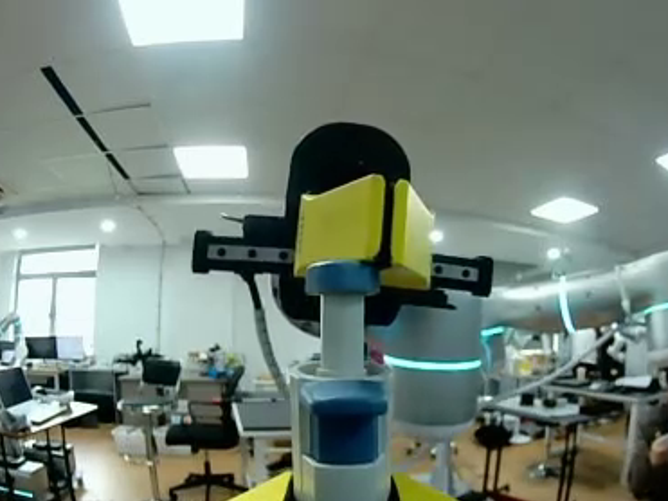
Input: Is the spot at column 434, row 49 more distant from the camera than 5 m? Yes or no?
Output: No
Input: I'd like the distance from the camera to the spot at column 121, row 173.
Output: 3.11 m
Input: How far away does the spot at column 161, row 431 sit from the point where this was shot?
Output: 3.22 m
Input: What's the distance to the spot at column 490, row 476 from the camera position?
Output: 2.59 m
Input: I'm wondering how far the spot at column 434, row 49 is from the spot at column 173, row 323.
Output: 4.52 m
